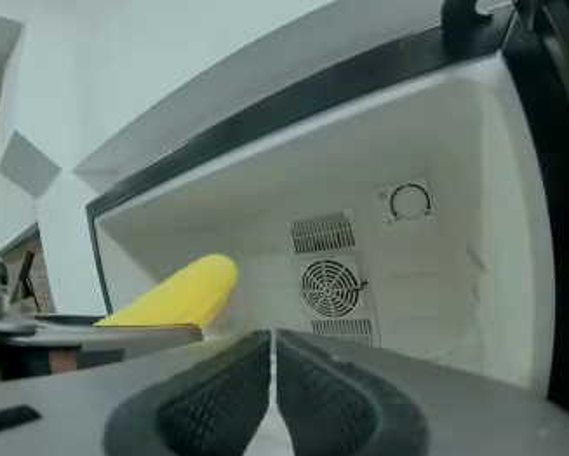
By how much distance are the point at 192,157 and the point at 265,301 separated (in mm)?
293

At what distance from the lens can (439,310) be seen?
0.927 ft

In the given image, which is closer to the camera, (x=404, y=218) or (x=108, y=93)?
(x=404, y=218)

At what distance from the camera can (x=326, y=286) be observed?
1.133 ft

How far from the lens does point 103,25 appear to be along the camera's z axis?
1.786 feet

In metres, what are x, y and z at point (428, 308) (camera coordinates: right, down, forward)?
(0.172, 0.098, 0.289)

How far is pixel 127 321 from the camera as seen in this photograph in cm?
14.2

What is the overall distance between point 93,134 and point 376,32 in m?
0.746

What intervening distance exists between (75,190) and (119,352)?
85.1 centimetres

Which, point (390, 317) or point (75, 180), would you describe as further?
point (75, 180)

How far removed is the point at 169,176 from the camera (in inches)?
7.04

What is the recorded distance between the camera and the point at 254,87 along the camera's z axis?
0.521 m

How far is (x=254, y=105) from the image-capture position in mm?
134

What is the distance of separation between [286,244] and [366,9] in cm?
39.6

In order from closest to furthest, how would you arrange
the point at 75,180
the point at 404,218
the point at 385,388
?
the point at 385,388, the point at 404,218, the point at 75,180

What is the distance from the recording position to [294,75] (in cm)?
50.5

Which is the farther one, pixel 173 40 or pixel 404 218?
pixel 173 40

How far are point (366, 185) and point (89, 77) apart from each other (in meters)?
0.832

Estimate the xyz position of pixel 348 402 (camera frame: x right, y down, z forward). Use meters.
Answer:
(0.018, 0.048, 0.065)

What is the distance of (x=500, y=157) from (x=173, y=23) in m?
0.618

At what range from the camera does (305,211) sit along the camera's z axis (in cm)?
35.7

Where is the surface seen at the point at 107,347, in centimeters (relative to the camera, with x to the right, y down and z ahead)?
(-8.2, 5.8, 10.4)

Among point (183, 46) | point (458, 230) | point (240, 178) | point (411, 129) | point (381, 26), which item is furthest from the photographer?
point (183, 46)
